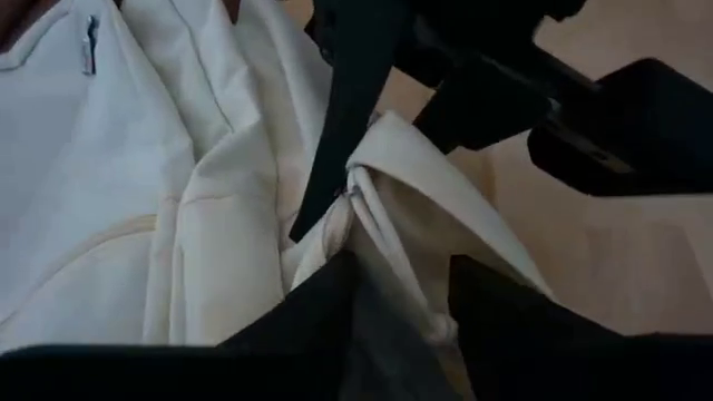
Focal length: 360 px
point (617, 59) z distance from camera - 250 millimetres.
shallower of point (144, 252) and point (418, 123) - Point (418, 123).
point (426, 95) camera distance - 285 millimetres.
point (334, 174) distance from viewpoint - 110 millimetres.
